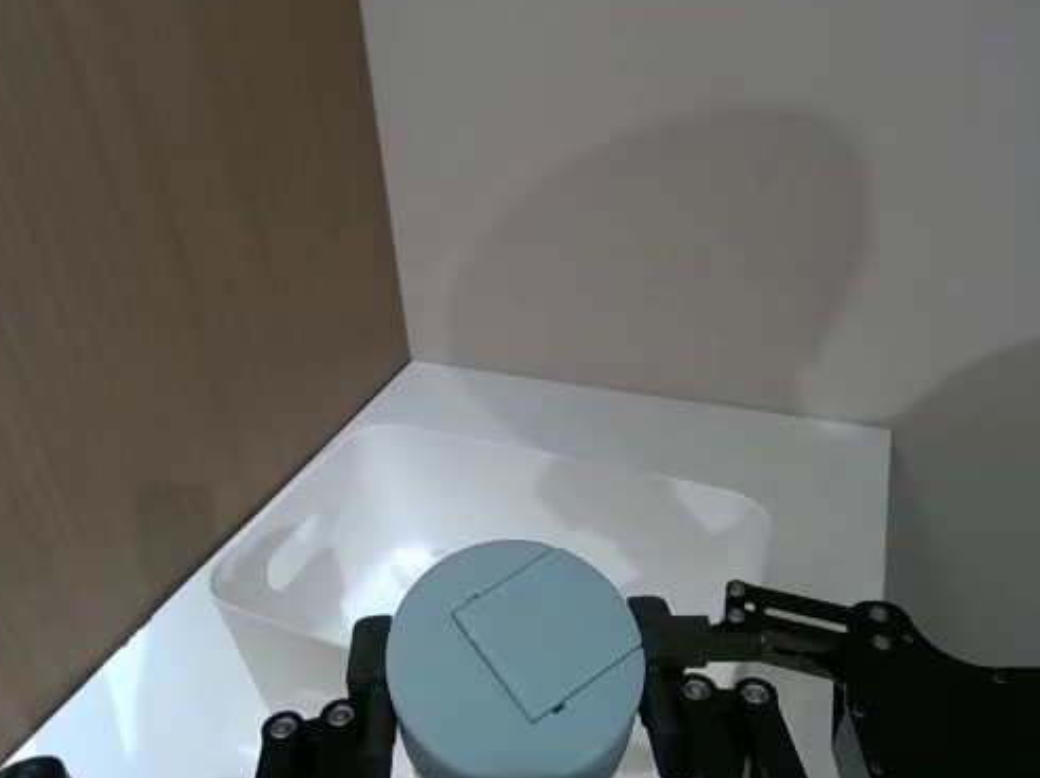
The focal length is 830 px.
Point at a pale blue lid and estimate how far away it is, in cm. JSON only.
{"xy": [513, 658], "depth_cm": 16.6}
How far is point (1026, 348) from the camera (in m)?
0.68
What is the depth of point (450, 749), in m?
0.16
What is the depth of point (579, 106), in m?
0.72
